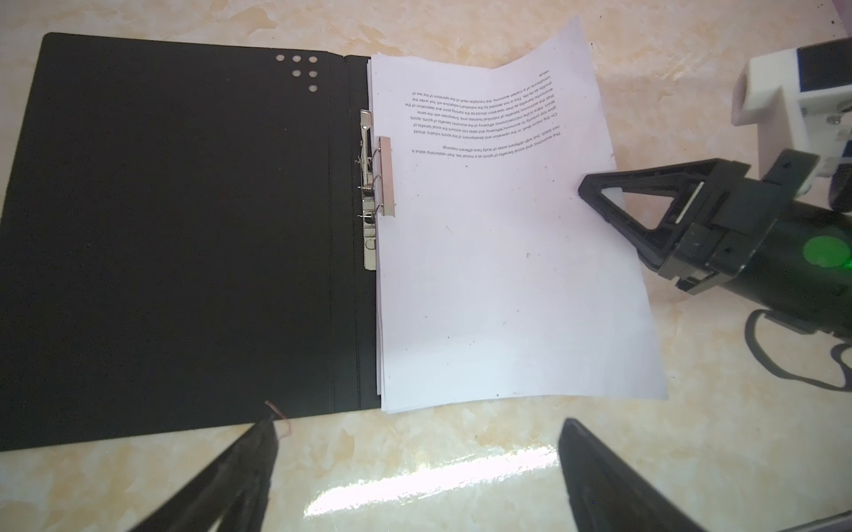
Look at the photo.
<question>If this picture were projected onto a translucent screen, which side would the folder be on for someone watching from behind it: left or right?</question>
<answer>Right</answer>
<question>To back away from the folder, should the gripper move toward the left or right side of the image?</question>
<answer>Right</answer>
